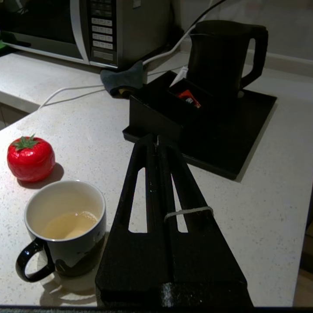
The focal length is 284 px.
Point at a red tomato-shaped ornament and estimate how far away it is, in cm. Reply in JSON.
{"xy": [31, 158], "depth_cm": 44.9}
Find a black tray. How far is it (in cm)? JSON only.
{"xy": [243, 126], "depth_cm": 62.8}
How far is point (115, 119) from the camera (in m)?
0.649
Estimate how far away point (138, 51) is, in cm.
84.7
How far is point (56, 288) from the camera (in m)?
0.344
